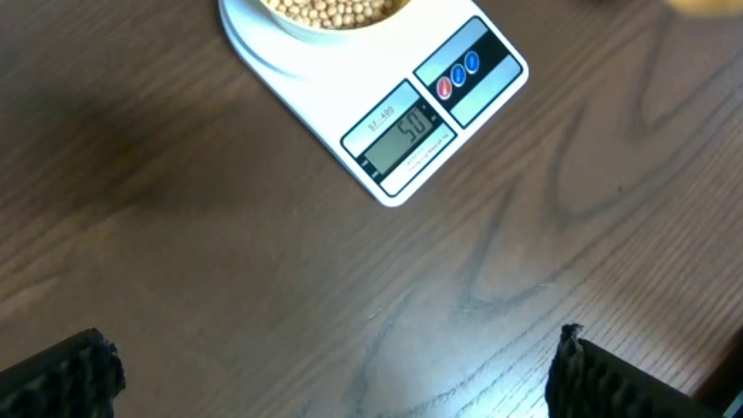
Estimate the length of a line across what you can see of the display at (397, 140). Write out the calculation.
Physical size ≈ 5.1 cm
Endpoints: (373, 163), (425, 117)
Size in pixels = sqrt((425 - 373)^2 + (163 - 117)^2) = 69 px
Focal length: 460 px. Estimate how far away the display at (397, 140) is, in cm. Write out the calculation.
Distance from the camera = focal length * physical size / size in pixels = 460 * 5.1 / 69 = 34.0 cm
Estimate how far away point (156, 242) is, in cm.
32.6
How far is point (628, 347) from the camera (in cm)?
33.4
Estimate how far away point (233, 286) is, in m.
0.325
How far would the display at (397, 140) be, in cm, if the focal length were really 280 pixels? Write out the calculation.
Distance from the camera = focal length * physical size / size in pixels = 280 * 5.1 / 69 = 20.7 cm
